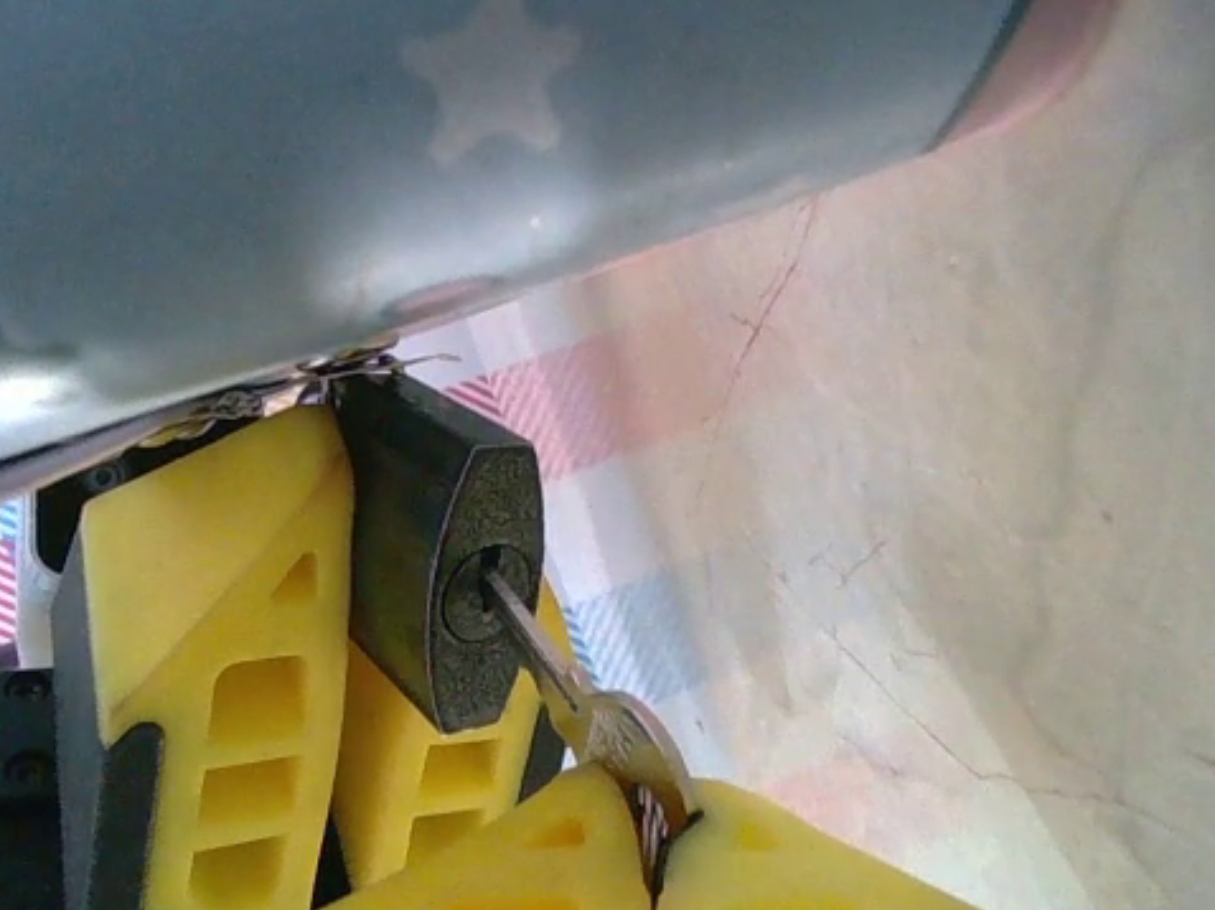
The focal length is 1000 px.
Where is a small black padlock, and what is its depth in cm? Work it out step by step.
Pixel: (448, 484)
Endpoints: (435, 391), (458, 729)
Apparent size = sqrt((458 - 435)^2 + (729 - 391)^2) = 339 px
Actual size: about 3.5 cm
Depth = focal length * actual size / apparent size = 1000 * 3.5 / 339 = 10.3 cm
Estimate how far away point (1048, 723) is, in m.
0.076
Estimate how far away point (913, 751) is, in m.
0.109
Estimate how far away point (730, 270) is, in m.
0.112
